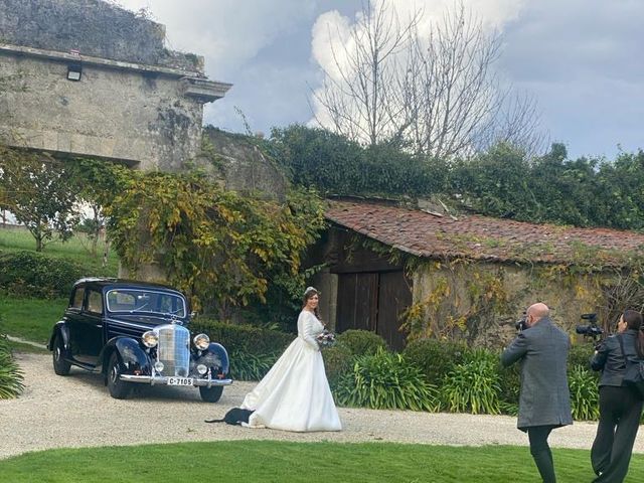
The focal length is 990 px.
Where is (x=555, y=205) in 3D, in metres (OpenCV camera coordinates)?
(6.08, -0.93, 25.67)

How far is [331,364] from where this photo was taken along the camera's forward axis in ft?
52.0

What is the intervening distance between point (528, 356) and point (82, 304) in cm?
921

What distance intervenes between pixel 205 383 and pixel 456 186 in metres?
13.0

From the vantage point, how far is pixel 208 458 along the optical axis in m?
9.33

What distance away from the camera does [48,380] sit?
610 inches

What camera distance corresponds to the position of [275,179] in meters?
22.2

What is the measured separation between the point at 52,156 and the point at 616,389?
14.1 metres

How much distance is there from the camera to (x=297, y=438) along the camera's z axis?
1130 cm

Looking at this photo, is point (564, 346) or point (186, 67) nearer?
point (564, 346)

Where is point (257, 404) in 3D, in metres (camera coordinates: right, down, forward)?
(-0.79, 1.99, 12.09)

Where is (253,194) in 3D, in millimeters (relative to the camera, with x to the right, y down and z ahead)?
(-1502, -1020, 21531)

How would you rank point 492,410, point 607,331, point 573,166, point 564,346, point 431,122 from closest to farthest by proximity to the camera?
point 564,346 → point 492,410 → point 607,331 → point 573,166 → point 431,122

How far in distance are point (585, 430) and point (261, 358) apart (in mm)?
6051

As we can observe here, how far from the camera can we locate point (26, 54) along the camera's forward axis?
63.6 feet

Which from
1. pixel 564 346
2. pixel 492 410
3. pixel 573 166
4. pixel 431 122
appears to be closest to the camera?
pixel 564 346

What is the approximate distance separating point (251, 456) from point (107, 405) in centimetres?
444

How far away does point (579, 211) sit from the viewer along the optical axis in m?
25.8

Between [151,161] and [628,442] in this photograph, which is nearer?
[628,442]

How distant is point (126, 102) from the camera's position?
20422 millimetres

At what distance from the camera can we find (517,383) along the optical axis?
15.9 m

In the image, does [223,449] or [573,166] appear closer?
[223,449]

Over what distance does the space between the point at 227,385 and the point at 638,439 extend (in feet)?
20.2
